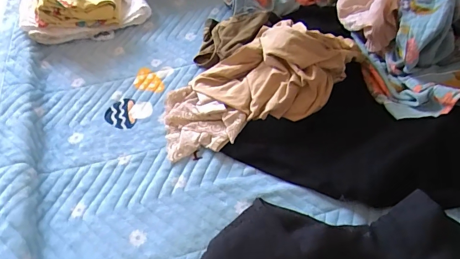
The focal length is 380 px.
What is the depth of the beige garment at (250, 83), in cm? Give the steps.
Endpoints: (163, 119), (356, 45)
Physical size ≈ 35.1 cm
Size in pixels = √((356 - 163)² + (119 - 45)²) = 207 px
Distance = focal length × physical size / size in pixels = 380 × 35.1 / 207 = 64.4 cm
